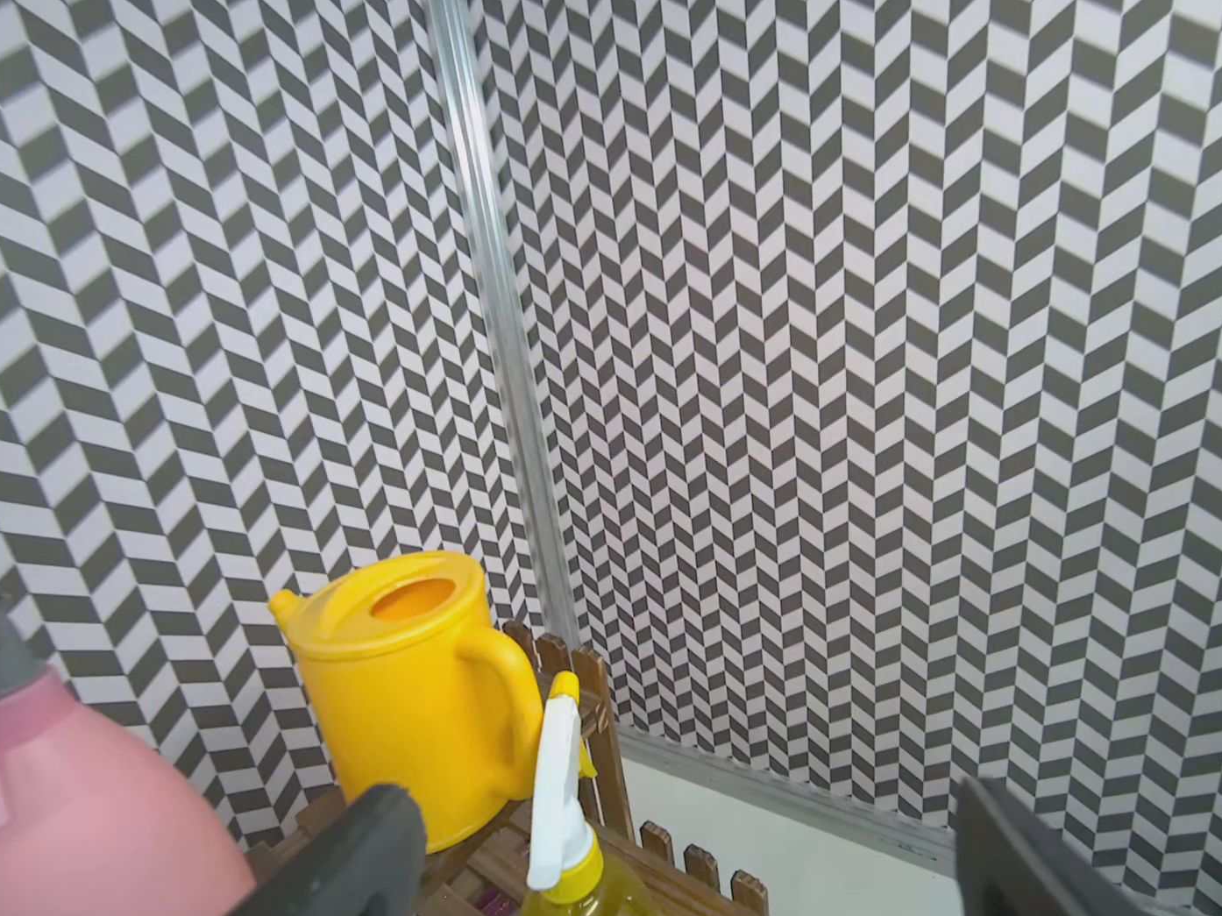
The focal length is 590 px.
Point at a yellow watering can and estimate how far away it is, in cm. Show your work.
Position in the image: (421, 683)
Edges: (323, 735), (525, 655)
Span in pixels = √((525 − 323)² + (735 − 655)²) = 217 px
Physical span ≈ 10.0 cm
Distance from the camera = focal length × physical span ÷ span in pixels = 590 × 10.0 ÷ 217 = 27.2 cm
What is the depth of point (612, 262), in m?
0.62
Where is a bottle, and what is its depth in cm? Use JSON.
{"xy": [88, 855], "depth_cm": 17.3}
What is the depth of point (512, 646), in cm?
25.5
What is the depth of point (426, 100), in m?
0.58
